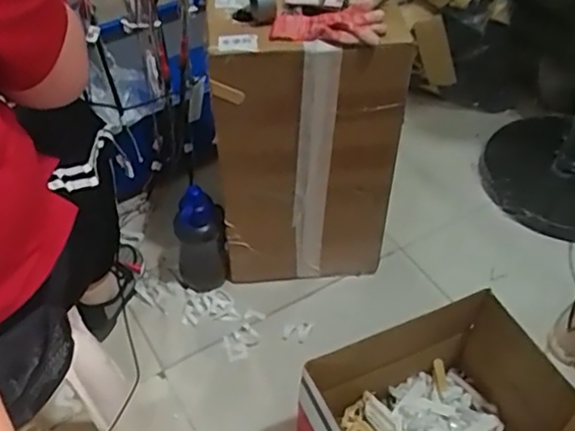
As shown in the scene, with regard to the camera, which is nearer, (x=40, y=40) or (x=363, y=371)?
(x=40, y=40)

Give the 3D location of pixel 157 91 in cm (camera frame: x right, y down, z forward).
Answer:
(-27.3, -25.9, 128.8)

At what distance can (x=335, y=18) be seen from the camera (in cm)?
101.3

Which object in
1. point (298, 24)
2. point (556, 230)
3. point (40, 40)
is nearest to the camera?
point (40, 40)

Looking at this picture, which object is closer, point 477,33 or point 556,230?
point 556,230

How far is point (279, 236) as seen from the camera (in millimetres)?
1255

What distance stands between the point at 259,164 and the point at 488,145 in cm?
87.3

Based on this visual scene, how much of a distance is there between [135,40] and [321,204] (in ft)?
1.65

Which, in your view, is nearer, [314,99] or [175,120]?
[314,99]

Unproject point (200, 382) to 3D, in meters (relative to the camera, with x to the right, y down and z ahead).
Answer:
(-0.169, 0.325, 1.203)

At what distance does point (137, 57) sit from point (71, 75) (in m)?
0.68

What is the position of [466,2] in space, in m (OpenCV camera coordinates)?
(0.516, -0.619, 1.825)

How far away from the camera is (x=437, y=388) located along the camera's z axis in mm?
1156

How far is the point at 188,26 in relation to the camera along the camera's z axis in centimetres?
128.7

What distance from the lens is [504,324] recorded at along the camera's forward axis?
1.05 meters

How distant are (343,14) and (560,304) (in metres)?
0.83

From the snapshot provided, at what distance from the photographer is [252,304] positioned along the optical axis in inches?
51.99

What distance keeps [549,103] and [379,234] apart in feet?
3.40

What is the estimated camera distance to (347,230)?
50.75 inches

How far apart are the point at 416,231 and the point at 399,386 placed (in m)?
0.50

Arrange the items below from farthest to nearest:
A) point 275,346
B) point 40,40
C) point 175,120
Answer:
point 175,120, point 275,346, point 40,40

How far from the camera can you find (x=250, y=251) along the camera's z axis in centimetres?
128.3

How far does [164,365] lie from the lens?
1219 millimetres
